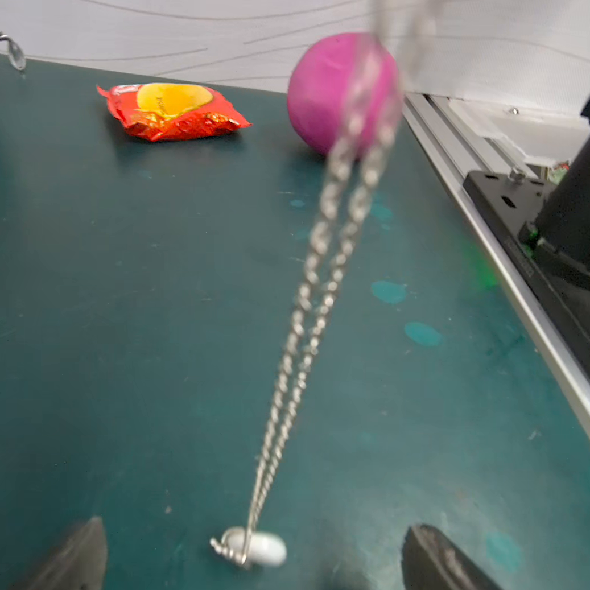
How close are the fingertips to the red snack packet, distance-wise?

286 mm

